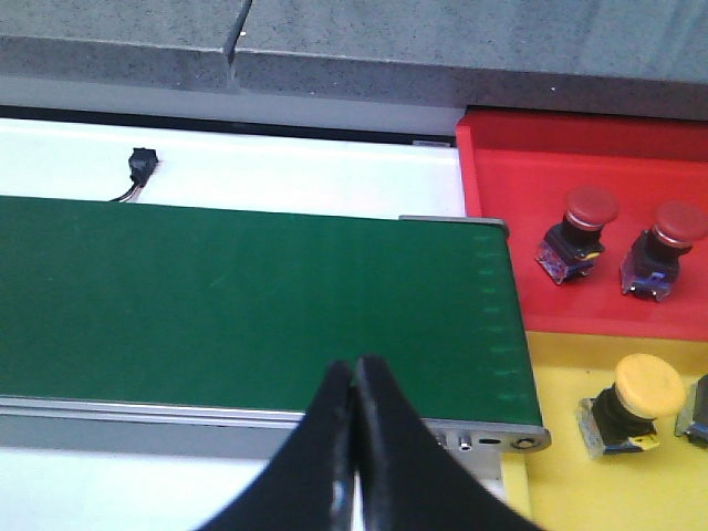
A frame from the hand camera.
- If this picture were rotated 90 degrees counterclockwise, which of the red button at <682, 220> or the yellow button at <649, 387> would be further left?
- the red button
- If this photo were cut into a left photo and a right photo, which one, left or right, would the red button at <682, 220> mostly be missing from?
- left
